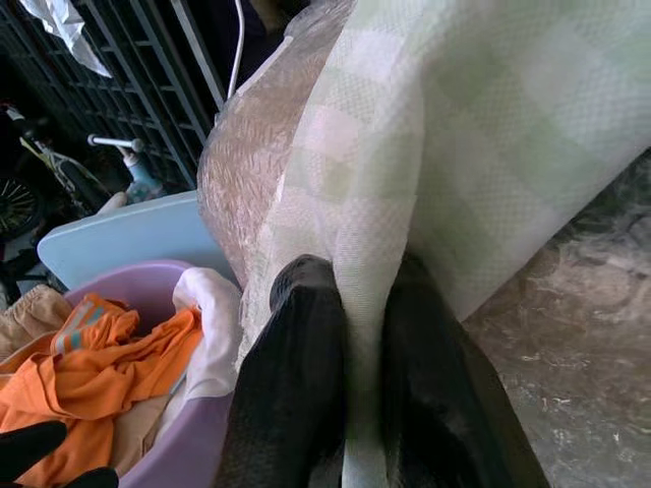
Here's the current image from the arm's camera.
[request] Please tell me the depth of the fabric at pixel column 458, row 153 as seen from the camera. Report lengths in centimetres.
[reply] About 7.6 centimetres
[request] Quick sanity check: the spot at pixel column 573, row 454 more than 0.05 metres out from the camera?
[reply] Yes
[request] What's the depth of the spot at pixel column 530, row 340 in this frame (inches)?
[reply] About 3.4 inches
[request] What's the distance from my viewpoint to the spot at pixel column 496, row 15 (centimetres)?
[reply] About 6.4 centimetres
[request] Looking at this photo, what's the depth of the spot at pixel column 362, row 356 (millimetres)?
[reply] About 69 millimetres
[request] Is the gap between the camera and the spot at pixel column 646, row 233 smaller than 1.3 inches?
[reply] No
